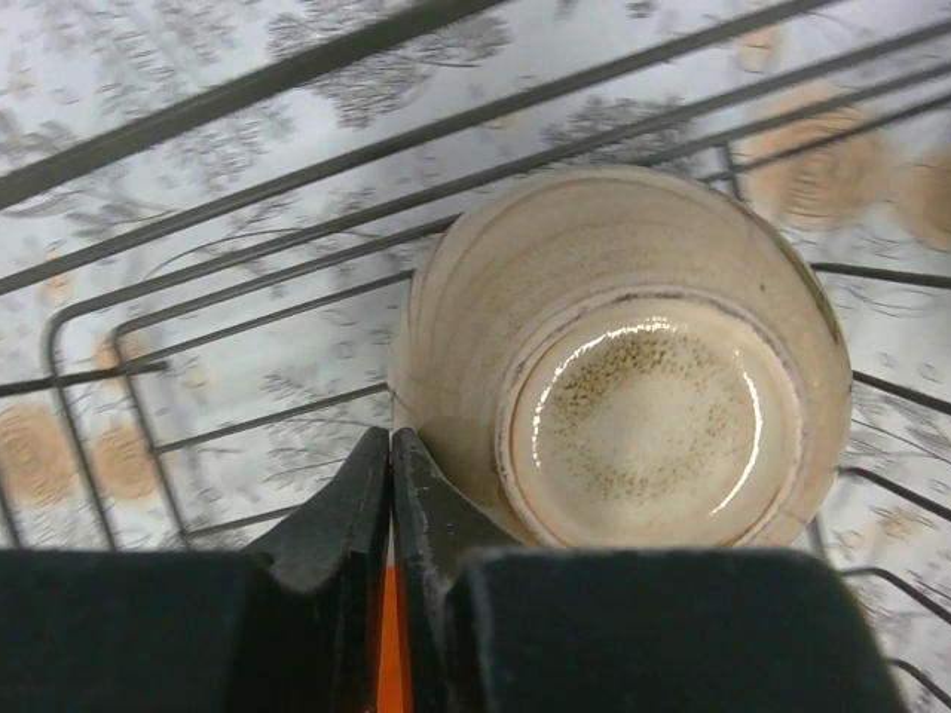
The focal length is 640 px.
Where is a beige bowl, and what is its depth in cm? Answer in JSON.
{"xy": [621, 372], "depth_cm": 11.3}
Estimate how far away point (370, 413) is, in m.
0.22
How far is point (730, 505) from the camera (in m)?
0.12
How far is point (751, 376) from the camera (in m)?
0.11
